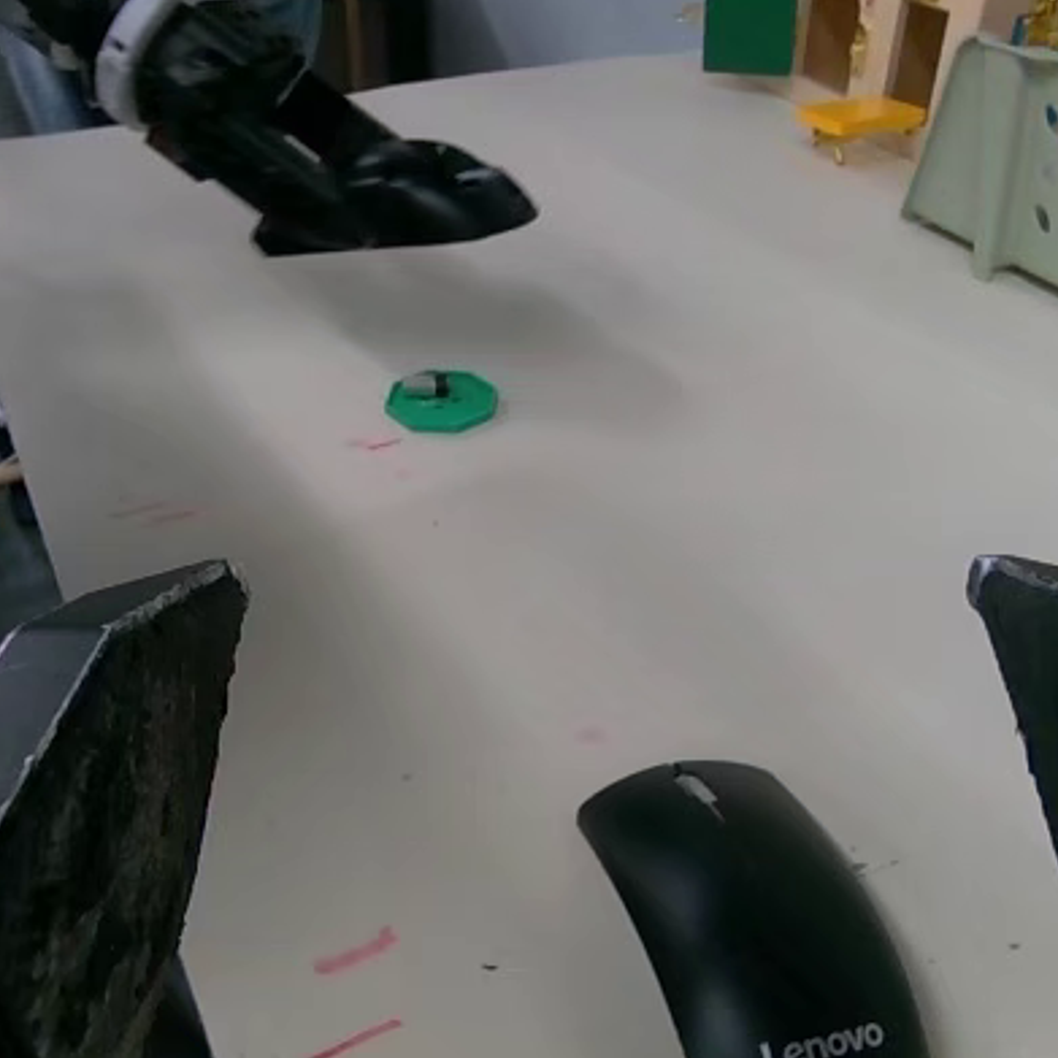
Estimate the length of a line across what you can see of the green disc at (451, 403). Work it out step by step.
Real size ≈ 4.6 cm
Endpoints: (385, 403), (496, 403)
Size in the image = 496 - 385 = 111 px
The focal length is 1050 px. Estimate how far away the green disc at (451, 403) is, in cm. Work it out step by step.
Depth = focal length * real size / size in the image = 1050 * 4.6 / 111 = 43.5 cm
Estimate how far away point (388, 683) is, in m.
0.317
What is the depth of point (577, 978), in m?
0.244
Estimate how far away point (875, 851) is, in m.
0.269
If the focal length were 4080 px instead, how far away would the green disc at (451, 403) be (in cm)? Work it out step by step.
Depth = focal length * real size / size in the image = 4080 * 4.6 / 111 = 169.1 cm
